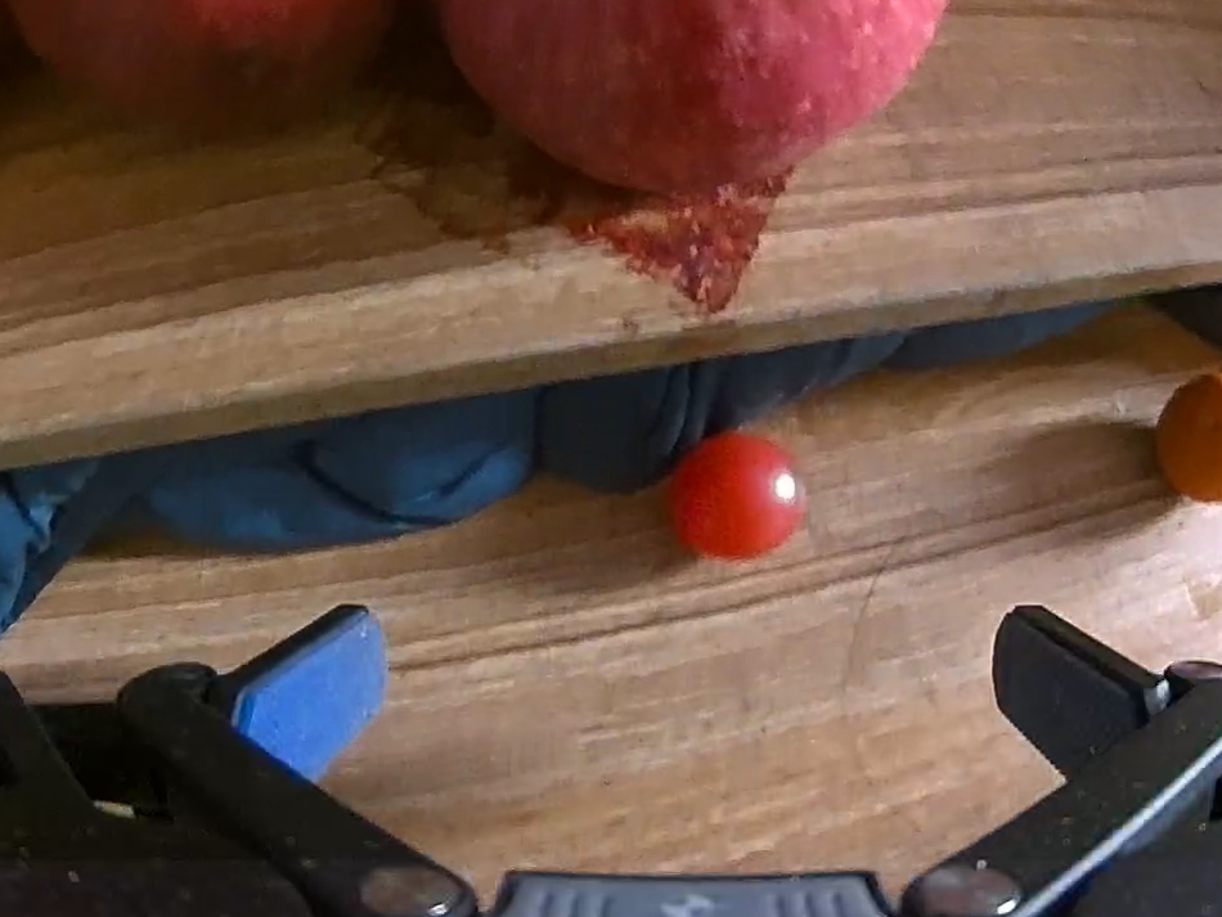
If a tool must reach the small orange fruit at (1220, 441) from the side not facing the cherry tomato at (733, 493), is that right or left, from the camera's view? right
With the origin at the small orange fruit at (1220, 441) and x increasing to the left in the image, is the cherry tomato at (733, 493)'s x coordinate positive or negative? positive
